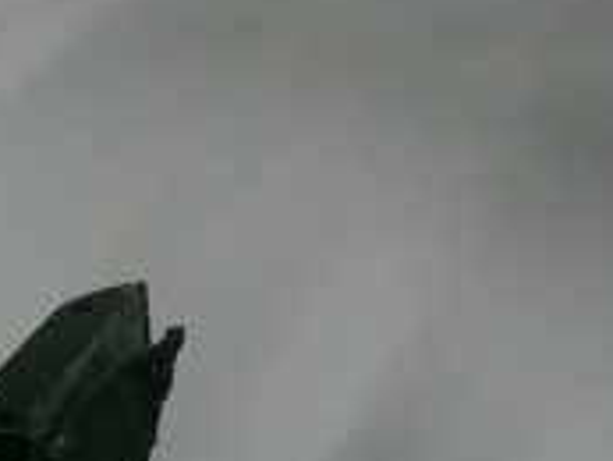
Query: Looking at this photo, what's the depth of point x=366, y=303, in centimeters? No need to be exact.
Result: 22 cm.
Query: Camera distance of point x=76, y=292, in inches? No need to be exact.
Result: 8 in.
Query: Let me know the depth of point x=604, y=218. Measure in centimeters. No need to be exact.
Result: 24 cm.
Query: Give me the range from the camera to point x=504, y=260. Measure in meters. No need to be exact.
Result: 0.23 m.
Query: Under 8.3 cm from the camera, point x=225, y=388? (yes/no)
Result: No.
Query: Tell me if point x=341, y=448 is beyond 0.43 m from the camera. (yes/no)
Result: No.
